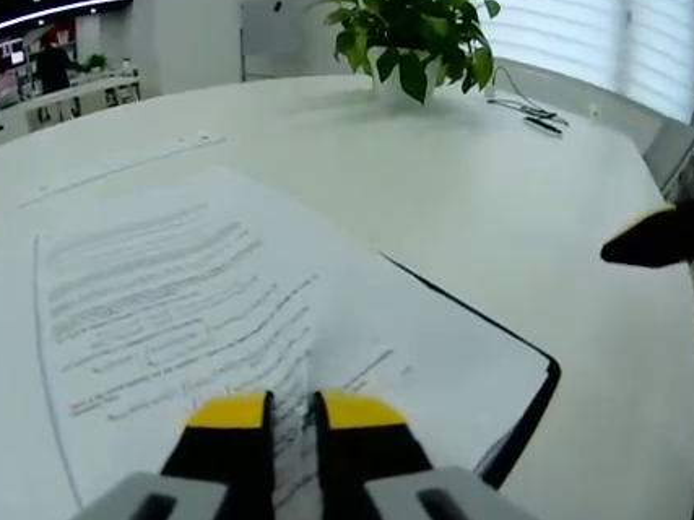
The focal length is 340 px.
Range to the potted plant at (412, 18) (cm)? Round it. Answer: 54 cm.
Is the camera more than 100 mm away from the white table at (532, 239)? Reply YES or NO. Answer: YES.
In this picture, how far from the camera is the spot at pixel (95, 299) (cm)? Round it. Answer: 14 cm.
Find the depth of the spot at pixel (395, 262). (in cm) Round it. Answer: 21 cm.
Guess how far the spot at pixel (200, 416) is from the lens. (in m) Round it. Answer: 0.08 m.
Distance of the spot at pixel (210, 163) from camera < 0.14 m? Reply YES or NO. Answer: NO.
